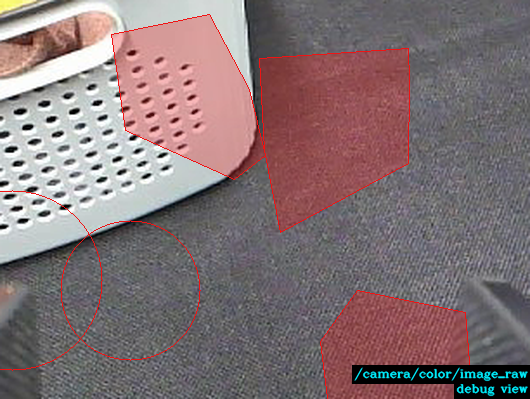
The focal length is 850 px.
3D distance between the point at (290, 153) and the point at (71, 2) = 182 mm.
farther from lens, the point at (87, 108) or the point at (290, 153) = The point at (290, 153).
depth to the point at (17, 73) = 333 mm.
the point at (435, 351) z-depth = 392 mm.
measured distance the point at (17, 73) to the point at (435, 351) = 217 mm.
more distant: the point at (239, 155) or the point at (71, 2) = The point at (239, 155).
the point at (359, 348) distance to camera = 396 mm.
